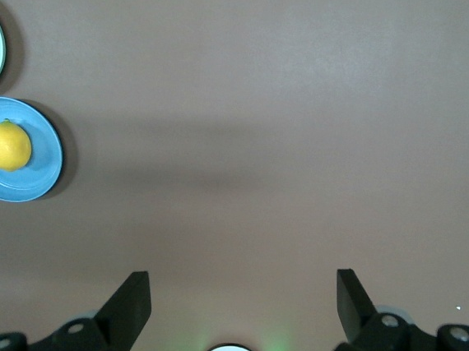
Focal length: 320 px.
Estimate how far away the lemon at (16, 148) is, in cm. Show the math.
Actual size ~ 8.2 cm
Opposite edges: (16, 124), (16, 169)
Size in the image = 169 - 124 = 45 px
Distance from the camera = focal length * actual size / size in the image = 320 * 8.2 / 45 = 58.3 cm
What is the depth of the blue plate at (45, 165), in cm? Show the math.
Actual size ~ 17.8 cm
Opposite edges: (31, 107), (31, 200)
Size in the image = 200 - 107 = 93 px
Distance from the camera = focal length * actual size / size in the image = 320 * 17.8 / 93 = 61.2 cm
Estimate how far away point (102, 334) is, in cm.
10.4
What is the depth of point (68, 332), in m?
0.100
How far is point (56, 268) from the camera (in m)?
0.661
